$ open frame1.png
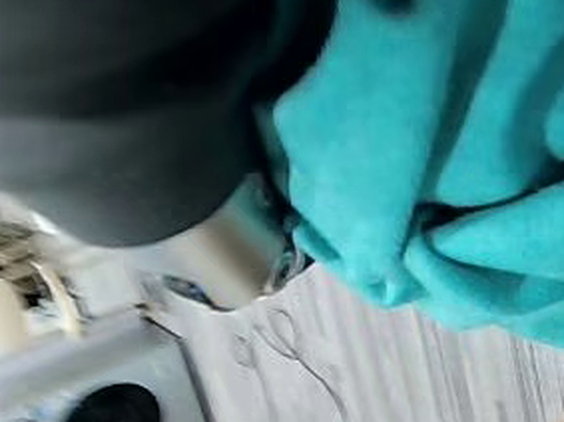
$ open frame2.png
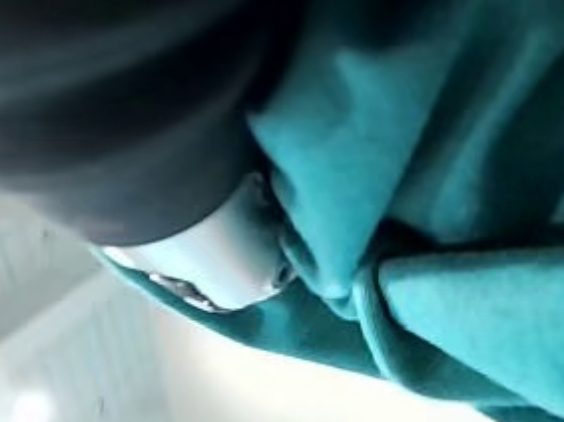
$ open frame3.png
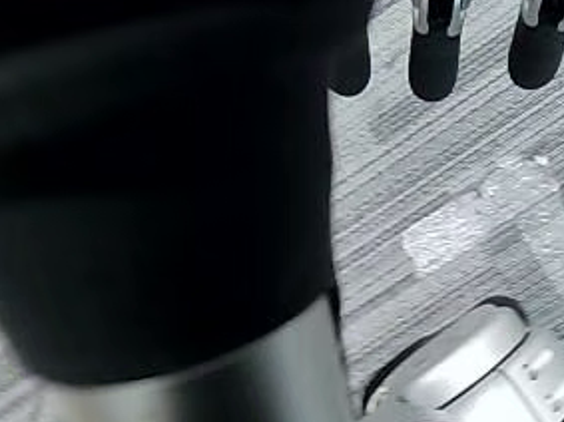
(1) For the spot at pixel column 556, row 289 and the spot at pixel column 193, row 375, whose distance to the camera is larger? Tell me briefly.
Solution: Probably the spot at pixel column 556, row 289.
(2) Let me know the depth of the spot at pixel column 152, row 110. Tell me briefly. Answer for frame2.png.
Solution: The depth is 7 cm.
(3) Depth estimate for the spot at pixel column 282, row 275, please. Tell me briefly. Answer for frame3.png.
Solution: The spot at pixel column 282, row 275 sits about 10 cm away.
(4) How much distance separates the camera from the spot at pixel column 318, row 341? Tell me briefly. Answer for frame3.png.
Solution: Depth: 11 cm.
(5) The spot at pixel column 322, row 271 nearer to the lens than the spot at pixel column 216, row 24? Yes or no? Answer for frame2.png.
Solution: no
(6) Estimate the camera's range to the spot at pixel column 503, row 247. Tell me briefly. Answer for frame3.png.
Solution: About 65 cm from the camera.
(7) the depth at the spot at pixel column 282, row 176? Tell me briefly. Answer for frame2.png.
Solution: Approximately 9 cm.
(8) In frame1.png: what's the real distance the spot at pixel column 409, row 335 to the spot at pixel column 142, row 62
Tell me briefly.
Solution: About 130 cm.
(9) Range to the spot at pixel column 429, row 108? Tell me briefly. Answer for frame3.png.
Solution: Somewhere near 71 cm.
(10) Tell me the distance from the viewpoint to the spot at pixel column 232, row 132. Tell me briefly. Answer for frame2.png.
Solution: 8 cm from the camera.
